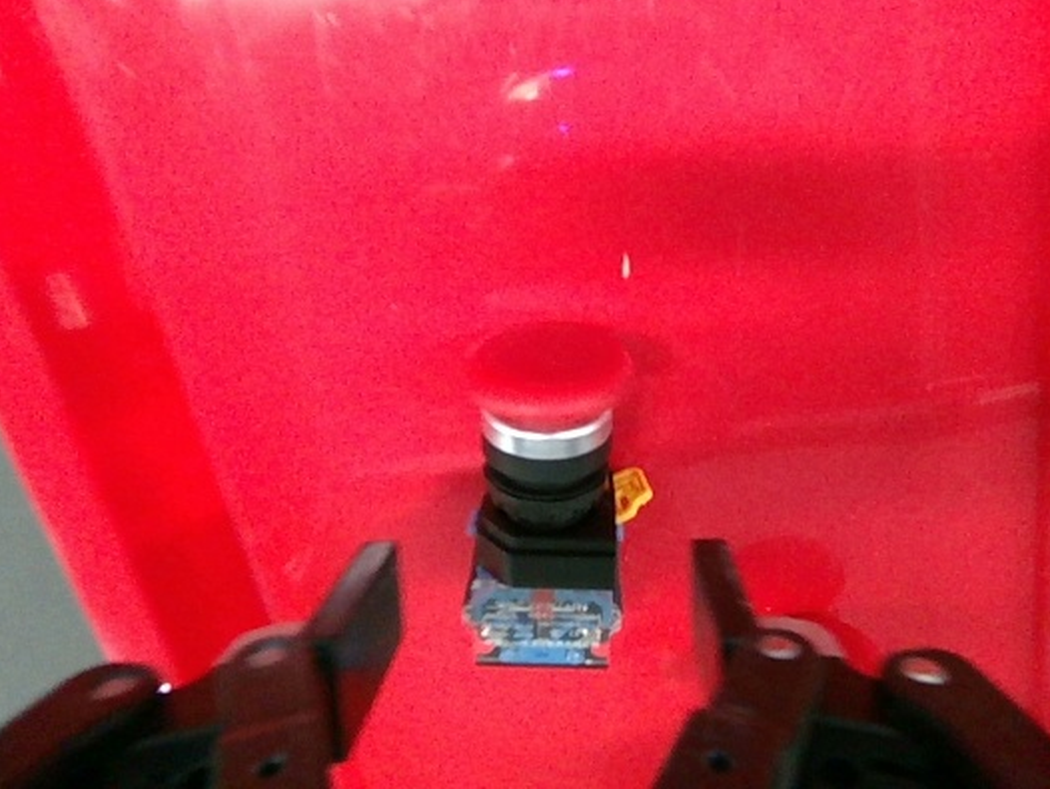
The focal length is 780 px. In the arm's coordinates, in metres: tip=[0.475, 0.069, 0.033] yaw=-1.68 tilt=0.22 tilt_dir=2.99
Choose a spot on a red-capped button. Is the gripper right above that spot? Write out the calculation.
Red-capped button: at (543, 478)
Going straight down, the gripper lands at: (549, 585)
Gap right in the image ≈ 0.000 m
Gap up in the image ≈ 0.027 m
Image right, in the arm's axes = (cos(yaw), sin(yaw)) = (cos(-1.68), sin(-1.68)) = (-0.109, -0.994)
Image up, in the arm's axes = (-sin(yaw), cos(yaw)) = (0.994, -0.109)
Move = gap right × image right + gap up × image up = 0.000 × (-0.109, -0.994) + 0.027 × (0.994, -0.109) = (0.027, -0.003) m
Goal = tip + move = (0.475, 0.069) + (0.027, -0.003) = (0.502, 0.066) m
Length of the move = √(0.027² + (-0.003)²) = 0.027 m
Lined up (within 0.02 m)? 0.027 ≥ 0.02, so no
